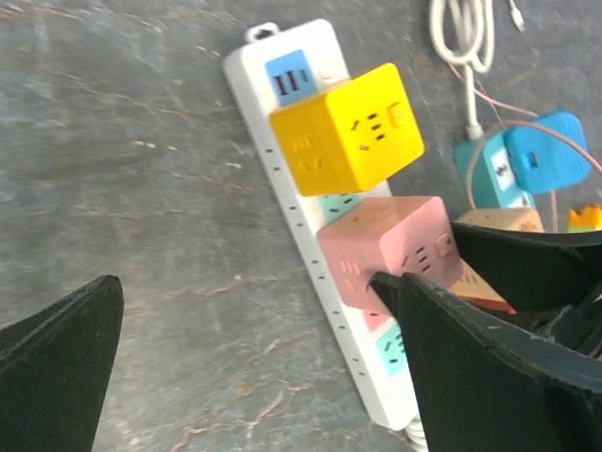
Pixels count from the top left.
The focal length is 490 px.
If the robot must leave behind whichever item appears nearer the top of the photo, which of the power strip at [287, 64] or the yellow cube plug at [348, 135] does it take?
the yellow cube plug
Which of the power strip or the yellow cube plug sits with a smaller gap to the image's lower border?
the yellow cube plug
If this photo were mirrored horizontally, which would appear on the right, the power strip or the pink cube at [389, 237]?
the power strip
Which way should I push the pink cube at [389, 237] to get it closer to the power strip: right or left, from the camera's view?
left
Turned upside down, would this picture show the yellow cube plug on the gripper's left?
yes
